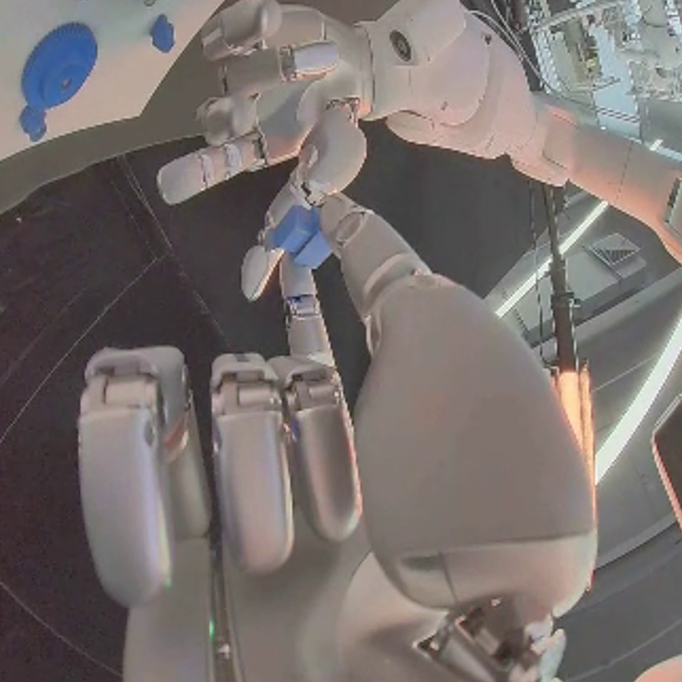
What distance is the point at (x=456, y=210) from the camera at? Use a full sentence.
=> From the lens, the point at (x=456, y=210) is about 107.1 cm away.
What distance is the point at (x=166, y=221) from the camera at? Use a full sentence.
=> From the lens, the point at (x=166, y=221) is about 81.5 cm away.
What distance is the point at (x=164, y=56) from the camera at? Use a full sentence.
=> From the lens, the point at (x=164, y=56) is about 20.5 cm away.
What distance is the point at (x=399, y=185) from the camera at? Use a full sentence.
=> From the lens, the point at (x=399, y=185) is about 98.7 cm away.
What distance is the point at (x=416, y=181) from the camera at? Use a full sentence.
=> From the lens, the point at (x=416, y=181) is about 99.2 cm away.
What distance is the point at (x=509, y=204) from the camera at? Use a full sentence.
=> From the lens, the point at (x=509, y=204) is about 111.1 cm away.
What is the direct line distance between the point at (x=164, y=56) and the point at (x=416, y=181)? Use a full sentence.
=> The distance of the point at (x=164, y=56) from the point at (x=416, y=181) is about 95.3 cm.
